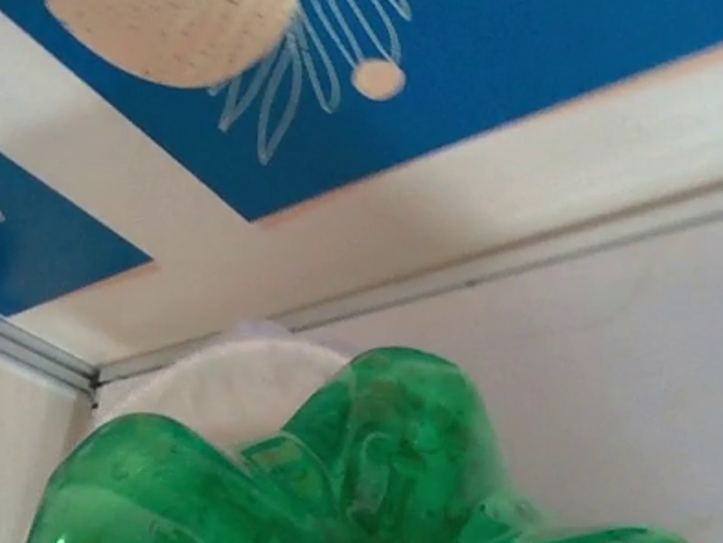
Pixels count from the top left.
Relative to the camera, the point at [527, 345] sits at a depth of 60.4 centimetres.
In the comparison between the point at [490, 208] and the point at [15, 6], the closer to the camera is the point at [15, 6].
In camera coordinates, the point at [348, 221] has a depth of 66.4 centimetres.
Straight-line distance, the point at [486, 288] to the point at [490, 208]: 7.1 centimetres.
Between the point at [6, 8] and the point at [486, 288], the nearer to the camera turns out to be the point at [6, 8].
